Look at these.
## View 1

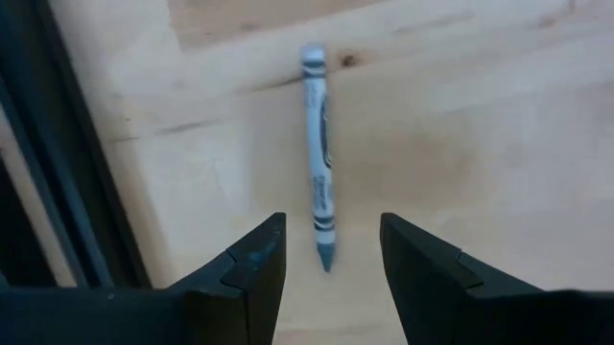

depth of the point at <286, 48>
It's about 11.5 cm away.
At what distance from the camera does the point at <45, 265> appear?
About 14.6 cm from the camera.
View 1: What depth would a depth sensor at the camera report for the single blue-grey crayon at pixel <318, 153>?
Maybe 11.8 cm.
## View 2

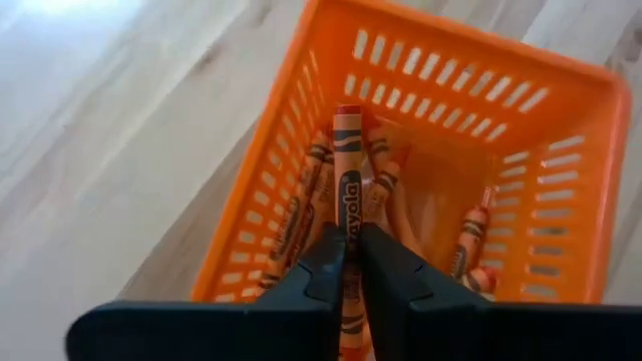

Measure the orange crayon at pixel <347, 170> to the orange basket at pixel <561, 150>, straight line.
About 8.8 cm apart.
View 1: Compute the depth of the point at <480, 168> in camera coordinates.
Its depth is about 11.7 cm.
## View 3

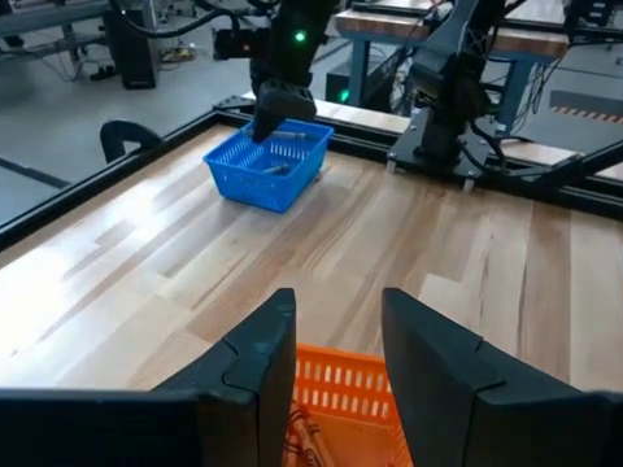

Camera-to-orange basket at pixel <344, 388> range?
28.7 cm or so.
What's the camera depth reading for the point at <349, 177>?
Roughly 58.2 cm from the viewpoint.
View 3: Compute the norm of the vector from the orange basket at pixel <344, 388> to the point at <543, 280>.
It comes to 25.9 cm.
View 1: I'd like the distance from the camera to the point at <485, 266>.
Roughly 6.7 cm.
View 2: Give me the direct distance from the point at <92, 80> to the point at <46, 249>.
Around 8.4 cm.
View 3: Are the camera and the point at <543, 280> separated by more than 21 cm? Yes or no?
Yes.
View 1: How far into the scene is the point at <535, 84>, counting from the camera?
The camera is 10.7 cm from the point at <535, 84>.
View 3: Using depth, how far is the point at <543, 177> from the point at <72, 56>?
approx 409.8 cm
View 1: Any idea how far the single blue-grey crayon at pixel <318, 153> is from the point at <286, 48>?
My estimate is 4.1 cm.
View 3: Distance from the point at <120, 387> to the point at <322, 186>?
Best guess: 34.4 cm.
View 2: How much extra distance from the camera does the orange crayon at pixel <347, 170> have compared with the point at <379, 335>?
Just about 2.2 cm.
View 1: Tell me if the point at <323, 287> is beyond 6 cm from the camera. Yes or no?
Yes.
